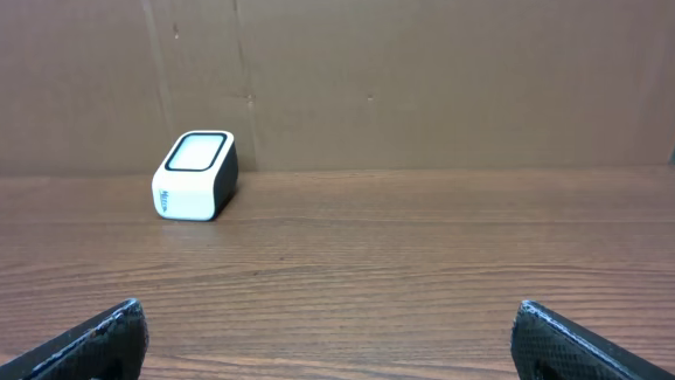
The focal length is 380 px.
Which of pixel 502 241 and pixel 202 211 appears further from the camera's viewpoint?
pixel 202 211

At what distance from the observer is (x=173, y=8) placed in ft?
1.81

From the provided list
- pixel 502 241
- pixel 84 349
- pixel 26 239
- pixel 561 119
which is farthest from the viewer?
pixel 561 119

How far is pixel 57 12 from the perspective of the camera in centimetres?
56.6

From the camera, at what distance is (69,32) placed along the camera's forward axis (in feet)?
1.90

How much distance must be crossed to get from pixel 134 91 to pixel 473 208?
56.1cm

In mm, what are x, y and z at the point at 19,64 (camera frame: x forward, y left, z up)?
(607, 532, 209)

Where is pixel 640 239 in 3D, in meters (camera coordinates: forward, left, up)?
(0.435, -0.343, -0.055)

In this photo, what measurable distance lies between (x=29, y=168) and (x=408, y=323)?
75.3cm

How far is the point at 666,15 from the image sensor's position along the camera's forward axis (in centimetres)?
51.6

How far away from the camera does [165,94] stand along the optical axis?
612 millimetres

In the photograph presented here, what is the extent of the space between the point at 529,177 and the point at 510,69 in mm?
166

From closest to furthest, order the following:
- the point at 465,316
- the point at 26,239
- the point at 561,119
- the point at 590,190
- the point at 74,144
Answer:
the point at 465,316
the point at 26,239
the point at 590,190
the point at 561,119
the point at 74,144

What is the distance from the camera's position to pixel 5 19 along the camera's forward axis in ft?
1.89

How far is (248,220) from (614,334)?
1.328 ft

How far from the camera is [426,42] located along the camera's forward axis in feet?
1.81

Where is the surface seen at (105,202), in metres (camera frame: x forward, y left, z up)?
(0.574, 0.359, -0.020)

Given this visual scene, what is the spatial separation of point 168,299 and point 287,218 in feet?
0.60

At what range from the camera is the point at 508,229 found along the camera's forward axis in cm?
46.3

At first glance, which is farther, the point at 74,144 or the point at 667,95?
the point at 74,144

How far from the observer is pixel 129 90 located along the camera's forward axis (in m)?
0.61

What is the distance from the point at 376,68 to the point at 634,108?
1.283 ft

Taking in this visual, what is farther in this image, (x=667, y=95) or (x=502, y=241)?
(x=667, y=95)
